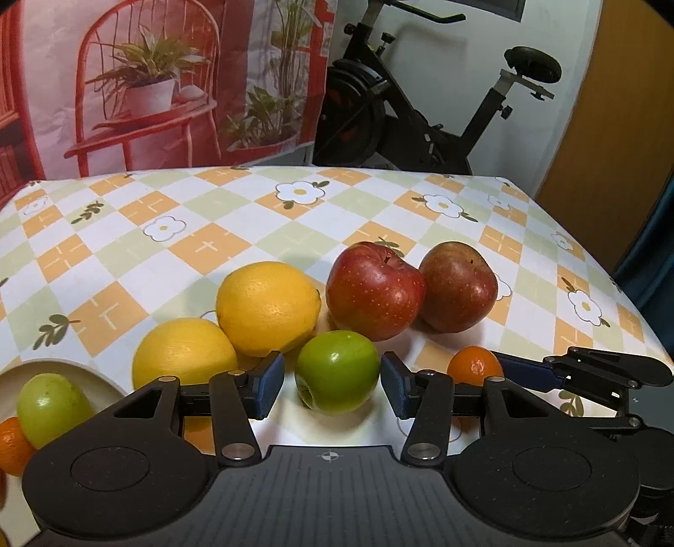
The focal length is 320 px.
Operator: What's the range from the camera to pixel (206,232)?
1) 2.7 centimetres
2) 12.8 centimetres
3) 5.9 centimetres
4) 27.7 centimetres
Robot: 4
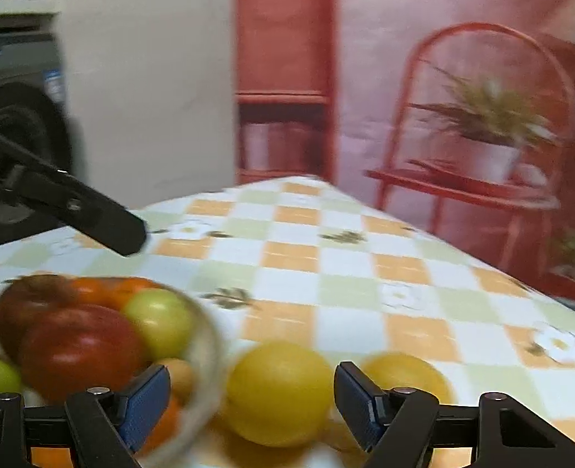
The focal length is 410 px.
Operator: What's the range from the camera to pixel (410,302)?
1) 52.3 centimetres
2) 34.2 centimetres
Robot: 2
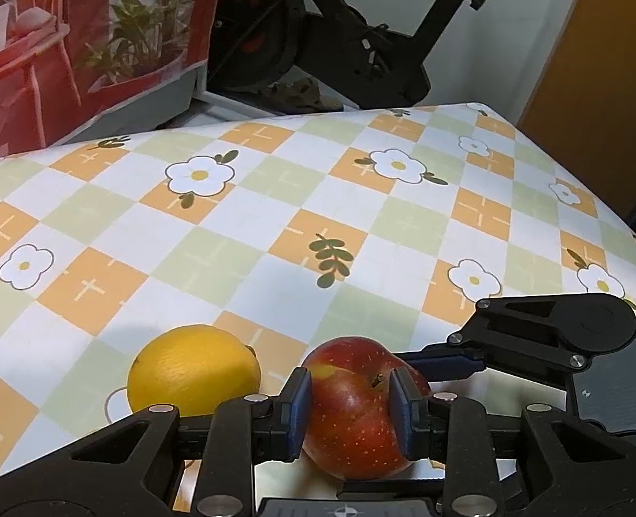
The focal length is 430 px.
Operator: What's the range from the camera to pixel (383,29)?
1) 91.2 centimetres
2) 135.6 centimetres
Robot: 1
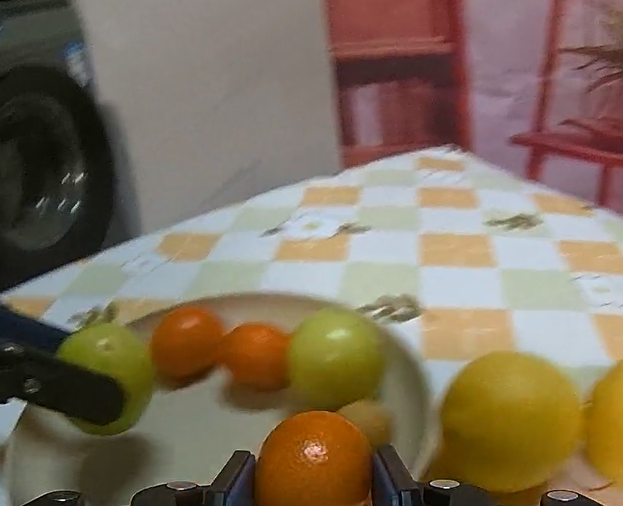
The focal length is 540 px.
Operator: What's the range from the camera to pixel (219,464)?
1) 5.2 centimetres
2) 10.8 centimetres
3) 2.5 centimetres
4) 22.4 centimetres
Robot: 4
